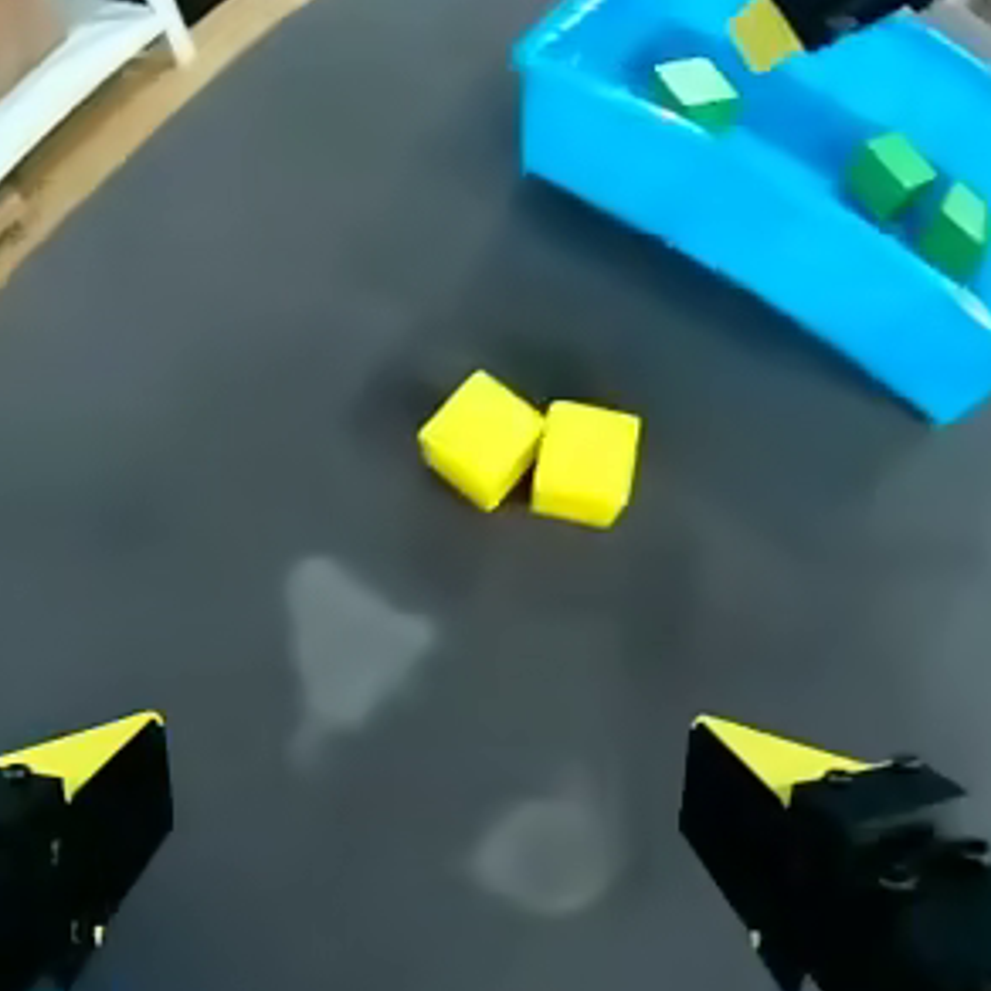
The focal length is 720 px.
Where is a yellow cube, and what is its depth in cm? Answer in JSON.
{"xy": [483, 432], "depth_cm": 23.3}
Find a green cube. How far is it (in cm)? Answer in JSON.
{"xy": [697, 86], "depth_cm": 27.1}
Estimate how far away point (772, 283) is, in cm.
25.3
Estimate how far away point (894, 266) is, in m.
0.199
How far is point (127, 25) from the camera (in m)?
1.248
